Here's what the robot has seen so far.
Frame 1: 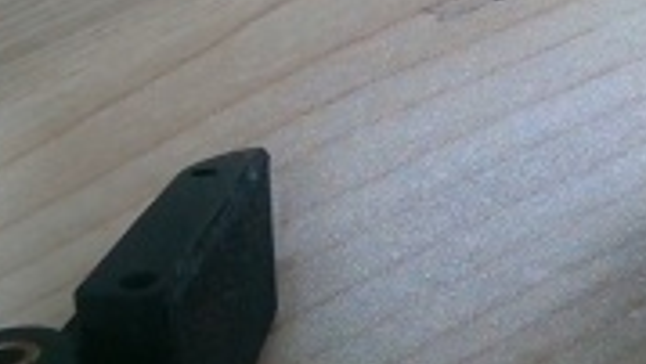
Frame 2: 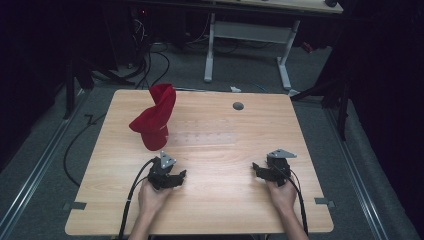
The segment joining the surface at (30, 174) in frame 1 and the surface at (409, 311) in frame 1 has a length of 6.7 centimetres.
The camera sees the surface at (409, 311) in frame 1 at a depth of 12.8 centimetres.
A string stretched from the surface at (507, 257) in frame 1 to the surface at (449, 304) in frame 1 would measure 1.3 centimetres.
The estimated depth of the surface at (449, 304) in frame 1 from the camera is 12.8 centimetres.
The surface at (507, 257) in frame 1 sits 13.1 centimetres from the camera.
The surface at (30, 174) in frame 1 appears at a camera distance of 13.8 centimetres.
